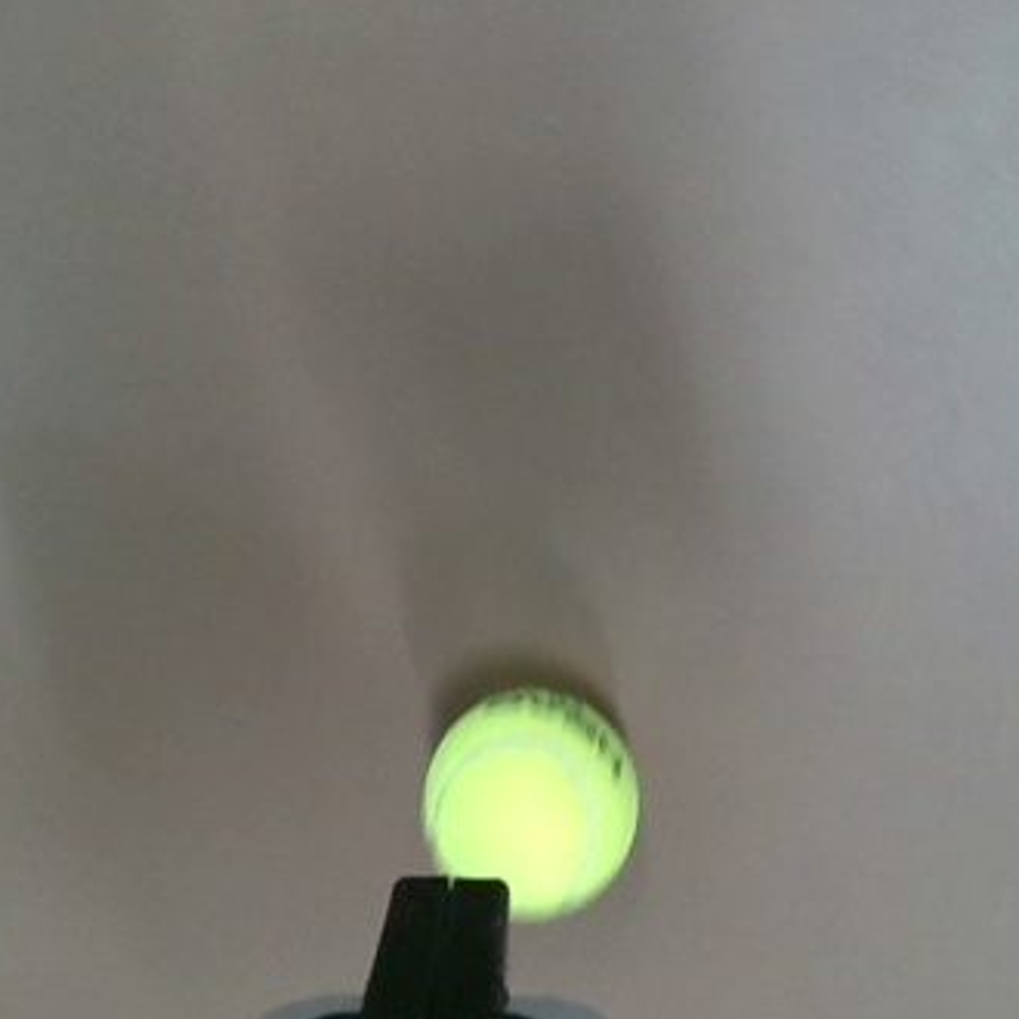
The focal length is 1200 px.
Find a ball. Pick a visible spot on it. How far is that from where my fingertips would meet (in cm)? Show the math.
Where the fingertips would meet: at (447, 947), depth ≈ 16.4 cm
Ball: at (529, 788), depth ≈ 33.9 cm
Ahead = object depth - fingertip depth = 33.9 - 16.4 = 17.5 cm
Right of the fingertips ≈ 1.2 cm
Down from the fingertips ≈ 2.1 cm
Total distance = √(ahead² + right² + down²) = √(17.5² + 1.2² + 2.1²) = 17.7 cm
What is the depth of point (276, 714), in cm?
41.5
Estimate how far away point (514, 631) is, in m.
0.386
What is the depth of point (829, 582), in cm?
36.0
